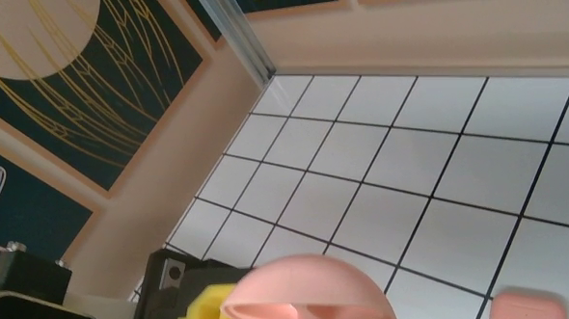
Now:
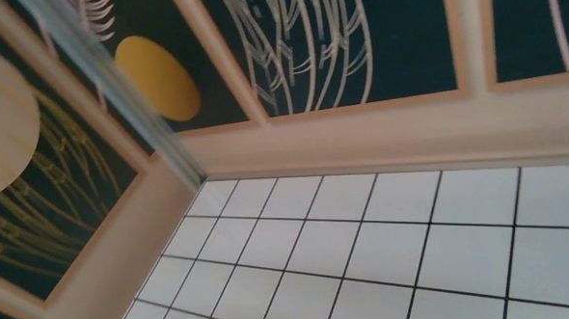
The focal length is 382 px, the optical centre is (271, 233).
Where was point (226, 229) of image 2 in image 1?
[296, 131]
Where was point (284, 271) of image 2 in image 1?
[361, 182]
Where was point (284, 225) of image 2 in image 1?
[364, 132]
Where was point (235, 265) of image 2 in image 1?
[305, 171]
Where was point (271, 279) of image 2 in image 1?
[346, 190]
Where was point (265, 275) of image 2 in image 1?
[339, 185]
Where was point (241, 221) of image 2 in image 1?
[314, 123]
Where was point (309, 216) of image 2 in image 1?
[395, 123]
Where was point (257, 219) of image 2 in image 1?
[333, 122]
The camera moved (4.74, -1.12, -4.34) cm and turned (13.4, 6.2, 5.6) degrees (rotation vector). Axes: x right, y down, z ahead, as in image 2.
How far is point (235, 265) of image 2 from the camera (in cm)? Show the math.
Same point in image 1: (305, 171)
Lens distortion: small
Without the rotation = (305, 171) rotated by (-13.4, -6.2, -5.6) degrees = (262, 260)
Shift in x = 262 - 235 = 27 px
Pixels from centre = 262 - 271 = -9 px
Depth = (focal length * move right - pixels from centre * move ahead) / shift = (382 * 4.74 - (-9) * (-4.34)) / 27 = (1810.68 - 39.06) / 27 = 1771.62 / 27 = 65.6 cm
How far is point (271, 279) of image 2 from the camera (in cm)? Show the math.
Same point in image 1: (346, 190)
Lens distortion: small
Without the rotation = (346, 190) rotated by (-13.4, -6.2, -5.6) degrees = (304, 275)
Shift in x = 304 - 271 = 33 px
Pixels from centre = 304 - 271 = 33 px
Depth = (focal length * move right - pixels from centre * move ahead) / shift = (382 * 4.74 - 33 * (-4.34)) / 33 = (1810.68 - (-143.22)) / 33 = 1953.9 / 33 = 59.2 cm
